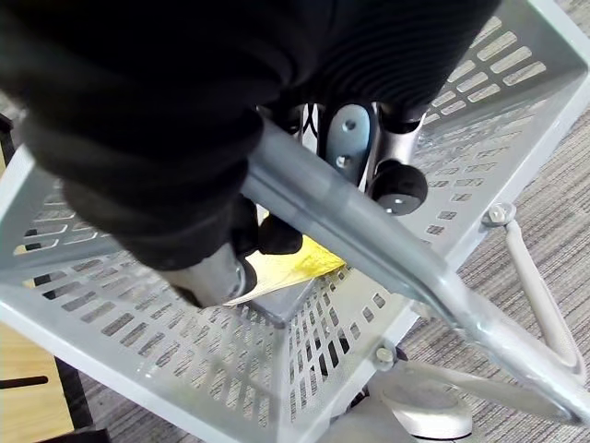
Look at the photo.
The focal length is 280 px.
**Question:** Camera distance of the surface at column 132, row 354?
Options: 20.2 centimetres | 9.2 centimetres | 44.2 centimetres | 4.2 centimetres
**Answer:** 20.2 centimetres

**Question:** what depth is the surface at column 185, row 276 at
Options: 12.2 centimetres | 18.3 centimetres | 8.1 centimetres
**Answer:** 8.1 centimetres

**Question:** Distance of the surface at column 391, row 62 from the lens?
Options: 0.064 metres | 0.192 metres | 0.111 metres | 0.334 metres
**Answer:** 0.064 metres

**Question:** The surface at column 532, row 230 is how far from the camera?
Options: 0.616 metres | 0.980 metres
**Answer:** 0.616 metres

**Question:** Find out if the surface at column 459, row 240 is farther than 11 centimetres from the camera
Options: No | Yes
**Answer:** Yes

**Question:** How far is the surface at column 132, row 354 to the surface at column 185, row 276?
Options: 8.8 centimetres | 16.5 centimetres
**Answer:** 16.5 centimetres

